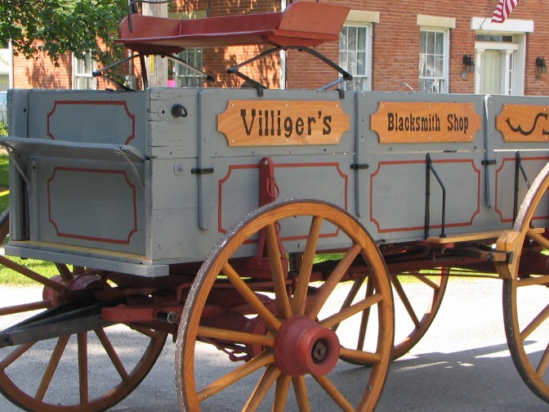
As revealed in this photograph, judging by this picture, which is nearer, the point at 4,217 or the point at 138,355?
the point at 4,217

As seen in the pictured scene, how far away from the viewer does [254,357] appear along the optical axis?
432 centimetres

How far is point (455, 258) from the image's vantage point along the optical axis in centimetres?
546

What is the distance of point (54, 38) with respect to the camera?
14668 millimetres

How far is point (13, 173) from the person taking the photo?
4.84 m

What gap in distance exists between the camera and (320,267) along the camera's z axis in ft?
16.6

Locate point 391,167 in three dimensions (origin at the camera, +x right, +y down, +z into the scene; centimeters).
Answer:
(60, -20, 497)

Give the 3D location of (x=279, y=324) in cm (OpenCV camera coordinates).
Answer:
(2, 53, 430)

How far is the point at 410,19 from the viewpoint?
62.7ft

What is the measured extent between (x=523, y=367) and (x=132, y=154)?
92.0 inches

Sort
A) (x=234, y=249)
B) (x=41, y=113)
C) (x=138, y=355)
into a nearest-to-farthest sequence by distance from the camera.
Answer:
(x=234, y=249) < (x=41, y=113) < (x=138, y=355)

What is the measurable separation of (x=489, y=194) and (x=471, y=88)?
15.6m

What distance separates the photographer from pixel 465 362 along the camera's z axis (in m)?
6.77

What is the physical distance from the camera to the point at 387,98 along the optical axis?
4931mm

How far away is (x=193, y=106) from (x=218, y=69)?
1438cm

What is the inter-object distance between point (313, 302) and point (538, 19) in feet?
59.6

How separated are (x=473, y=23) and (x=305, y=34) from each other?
1618 cm

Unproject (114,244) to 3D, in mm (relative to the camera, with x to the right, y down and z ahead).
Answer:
(-735, 179, 4501)

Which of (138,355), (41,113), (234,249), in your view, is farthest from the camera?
(138,355)

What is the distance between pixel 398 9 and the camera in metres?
18.9

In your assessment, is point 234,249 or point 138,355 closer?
point 234,249

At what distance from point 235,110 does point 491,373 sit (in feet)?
10.1

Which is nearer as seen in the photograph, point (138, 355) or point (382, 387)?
point (382, 387)
